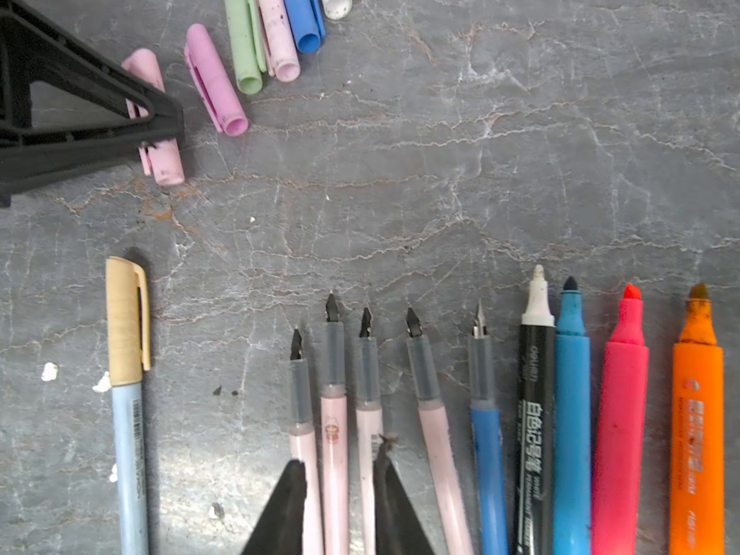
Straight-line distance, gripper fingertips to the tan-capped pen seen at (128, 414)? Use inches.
4.3 inches
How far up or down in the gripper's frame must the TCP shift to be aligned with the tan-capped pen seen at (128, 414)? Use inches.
down by 1.1 inches
